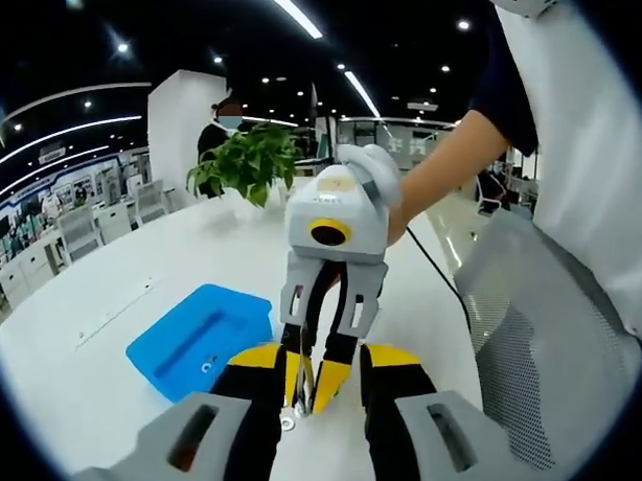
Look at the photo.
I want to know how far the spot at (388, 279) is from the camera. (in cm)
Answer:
37.8 cm.
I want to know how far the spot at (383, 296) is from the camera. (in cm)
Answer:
33.7 cm.
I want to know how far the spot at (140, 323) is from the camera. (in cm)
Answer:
25.7 cm.
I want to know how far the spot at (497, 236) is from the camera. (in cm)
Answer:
29.5 cm.
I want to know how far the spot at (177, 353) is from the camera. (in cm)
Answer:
21.5 cm.
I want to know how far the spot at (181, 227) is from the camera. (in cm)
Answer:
73.0 cm.
